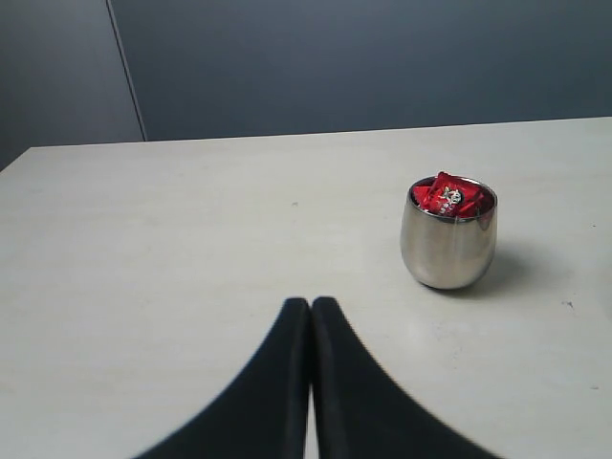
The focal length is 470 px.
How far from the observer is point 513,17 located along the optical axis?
0.89 metres

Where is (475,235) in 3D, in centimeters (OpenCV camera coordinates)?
(13.5, 2.2, 37.2)

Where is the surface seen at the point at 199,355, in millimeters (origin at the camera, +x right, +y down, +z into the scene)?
(-81, 113, 365)

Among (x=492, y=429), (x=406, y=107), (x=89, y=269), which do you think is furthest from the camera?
(x=406, y=107)

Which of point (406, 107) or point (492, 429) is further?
point (406, 107)

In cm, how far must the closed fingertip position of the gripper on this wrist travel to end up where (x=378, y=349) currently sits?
25.6

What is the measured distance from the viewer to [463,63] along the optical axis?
0.93m

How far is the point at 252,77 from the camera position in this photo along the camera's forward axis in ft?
3.14

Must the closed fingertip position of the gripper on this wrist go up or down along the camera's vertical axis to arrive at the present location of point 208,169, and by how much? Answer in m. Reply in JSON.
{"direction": "up", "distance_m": 0.085}

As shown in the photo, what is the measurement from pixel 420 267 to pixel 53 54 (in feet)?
2.78

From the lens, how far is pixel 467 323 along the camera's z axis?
0.38 meters

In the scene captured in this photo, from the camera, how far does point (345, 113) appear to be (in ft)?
3.27

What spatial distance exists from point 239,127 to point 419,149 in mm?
479

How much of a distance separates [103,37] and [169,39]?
0.12 metres

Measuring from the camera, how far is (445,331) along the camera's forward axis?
371 millimetres

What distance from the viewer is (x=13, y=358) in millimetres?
374

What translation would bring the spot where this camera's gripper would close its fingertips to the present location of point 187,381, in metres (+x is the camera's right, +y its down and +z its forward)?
(-0.086, 0.094, 0.225)

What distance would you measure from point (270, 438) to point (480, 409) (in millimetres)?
295

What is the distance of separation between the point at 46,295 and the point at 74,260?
0.171 feet

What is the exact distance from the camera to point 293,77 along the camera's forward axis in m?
0.96

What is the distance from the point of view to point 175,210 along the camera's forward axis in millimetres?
554

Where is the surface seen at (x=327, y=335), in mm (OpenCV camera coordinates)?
(5, 26, 98)

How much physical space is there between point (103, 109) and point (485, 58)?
2.537 feet

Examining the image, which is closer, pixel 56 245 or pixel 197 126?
pixel 56 245

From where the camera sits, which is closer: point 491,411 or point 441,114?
point 491,411

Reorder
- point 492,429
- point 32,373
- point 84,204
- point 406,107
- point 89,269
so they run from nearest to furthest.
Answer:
1. point 492,429
2. point 32,373
3. point 89,269
4. point 84,204
5. point 406,107

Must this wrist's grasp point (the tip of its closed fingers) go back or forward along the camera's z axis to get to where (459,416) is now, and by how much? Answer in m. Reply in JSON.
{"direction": "forward", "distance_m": 0.189}
